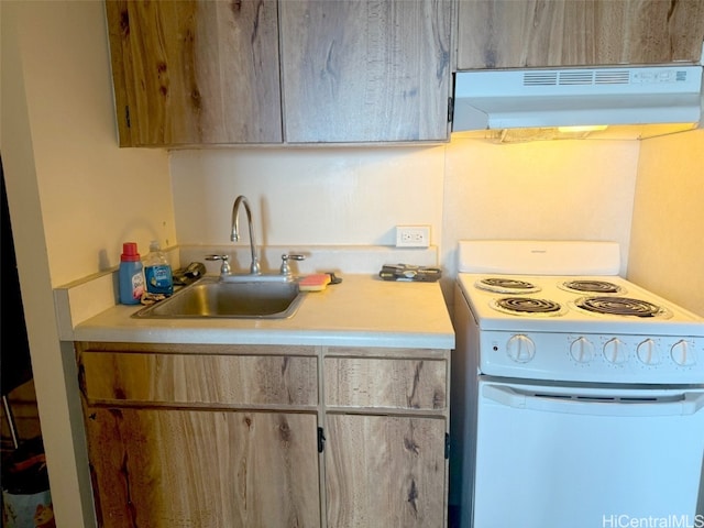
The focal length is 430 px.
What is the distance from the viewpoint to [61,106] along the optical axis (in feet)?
3.96

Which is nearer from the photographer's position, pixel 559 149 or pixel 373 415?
pixel 373 415

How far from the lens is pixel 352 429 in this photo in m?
1.19

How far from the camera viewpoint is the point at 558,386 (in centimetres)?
114

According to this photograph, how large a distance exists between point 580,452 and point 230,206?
149 centimetres

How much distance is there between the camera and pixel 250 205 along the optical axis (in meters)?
1.80

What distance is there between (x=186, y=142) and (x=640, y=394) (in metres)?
1.51

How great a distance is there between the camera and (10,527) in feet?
4.83

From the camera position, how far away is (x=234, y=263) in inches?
71.2

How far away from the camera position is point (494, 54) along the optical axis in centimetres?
129

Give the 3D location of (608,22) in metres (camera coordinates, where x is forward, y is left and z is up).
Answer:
(1.25, -0.74, 0.69)

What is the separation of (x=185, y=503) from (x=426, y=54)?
1520 mm

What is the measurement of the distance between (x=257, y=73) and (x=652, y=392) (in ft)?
4.73

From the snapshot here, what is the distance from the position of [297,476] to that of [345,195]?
3.42 ft

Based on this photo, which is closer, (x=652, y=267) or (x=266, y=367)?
(x=266, y=367)

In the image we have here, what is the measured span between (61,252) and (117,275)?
216 millimetres

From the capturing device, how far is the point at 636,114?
1.23m

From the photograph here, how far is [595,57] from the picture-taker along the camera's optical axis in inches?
49.8

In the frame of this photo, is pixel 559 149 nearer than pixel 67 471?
No

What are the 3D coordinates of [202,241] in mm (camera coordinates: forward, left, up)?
(1854, 636, 96)

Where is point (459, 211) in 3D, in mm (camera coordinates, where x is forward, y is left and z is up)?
(1739, -429, 209)
